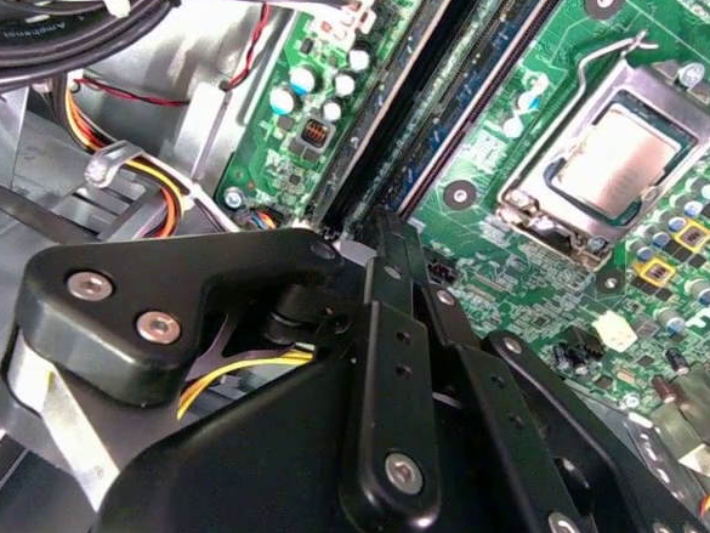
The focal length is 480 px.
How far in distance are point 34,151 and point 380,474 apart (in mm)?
159

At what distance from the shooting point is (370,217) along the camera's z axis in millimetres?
184

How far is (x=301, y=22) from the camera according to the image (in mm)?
151

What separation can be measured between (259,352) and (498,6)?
124 millimetres

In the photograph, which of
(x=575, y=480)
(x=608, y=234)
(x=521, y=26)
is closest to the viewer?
(x=575, y=480)

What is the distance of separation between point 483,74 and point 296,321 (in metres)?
0.100

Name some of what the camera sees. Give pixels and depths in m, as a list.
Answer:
- motherboard [500,287]: 0.201 m
- processor socket [615,158]: 0.165 m

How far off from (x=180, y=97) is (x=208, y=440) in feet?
0.504

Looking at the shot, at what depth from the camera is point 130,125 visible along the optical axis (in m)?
0.187

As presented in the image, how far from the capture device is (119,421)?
70mm

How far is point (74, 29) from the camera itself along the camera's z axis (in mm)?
108

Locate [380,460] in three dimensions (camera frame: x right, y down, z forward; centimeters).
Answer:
(0.3, 2.7, 6.6)

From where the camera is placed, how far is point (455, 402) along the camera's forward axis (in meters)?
0.097

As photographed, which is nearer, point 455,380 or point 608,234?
point 455,380

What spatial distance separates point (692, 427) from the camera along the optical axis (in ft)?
0.684

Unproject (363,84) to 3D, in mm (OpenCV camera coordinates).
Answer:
(3, -58, 153)

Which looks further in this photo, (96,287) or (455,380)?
(455,380)

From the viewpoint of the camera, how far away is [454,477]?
0.078m
